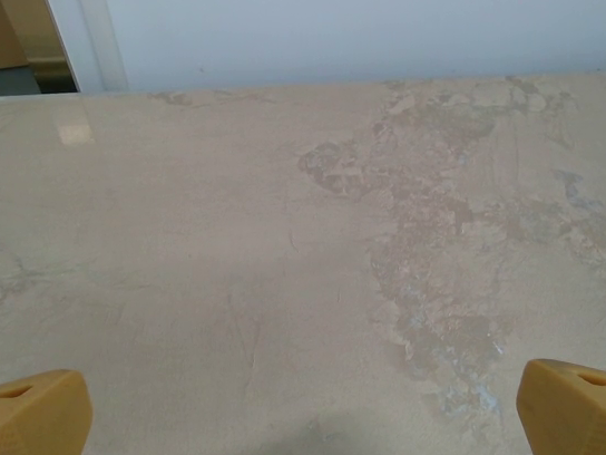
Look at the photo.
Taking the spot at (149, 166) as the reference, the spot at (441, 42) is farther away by 17.2 cm.
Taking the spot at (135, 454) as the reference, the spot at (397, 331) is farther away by 6.7 cm.
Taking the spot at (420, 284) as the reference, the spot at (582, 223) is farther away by 5.9 cm.
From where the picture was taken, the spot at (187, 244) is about 37.4 cm away.
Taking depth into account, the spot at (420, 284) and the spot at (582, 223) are 19.1 cm apart.
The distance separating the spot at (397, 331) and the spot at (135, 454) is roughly 20.0 cm.
